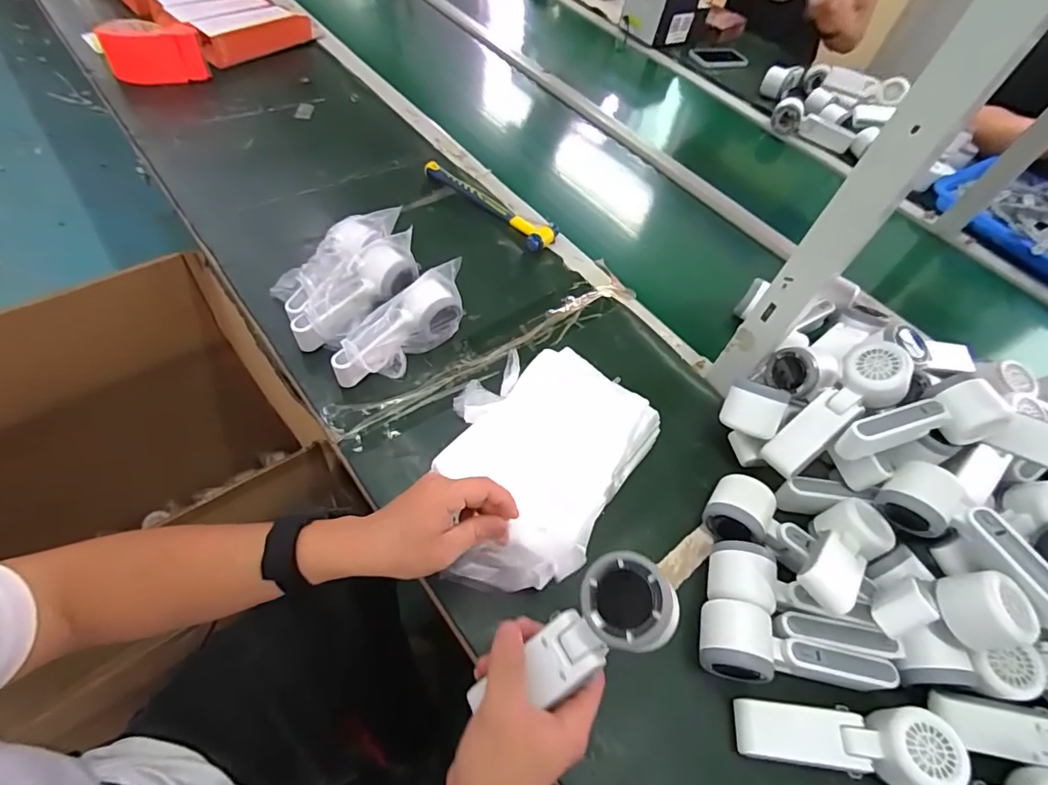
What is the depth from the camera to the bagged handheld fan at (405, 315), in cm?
58.1
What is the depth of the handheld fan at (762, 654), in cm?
43.8
